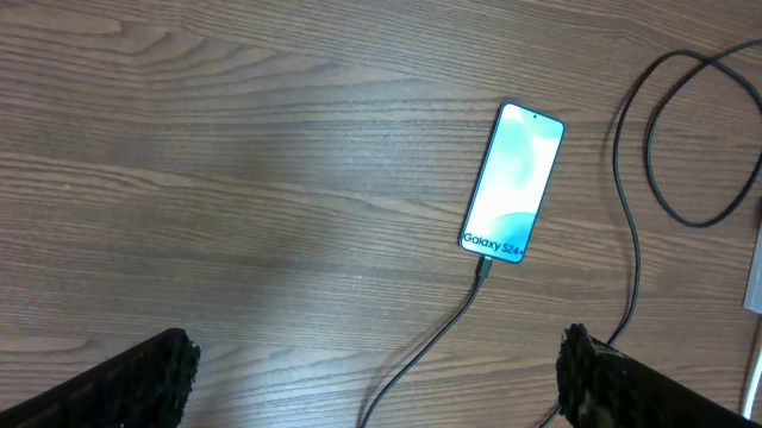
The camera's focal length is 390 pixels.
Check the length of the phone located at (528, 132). 156 millimeters.
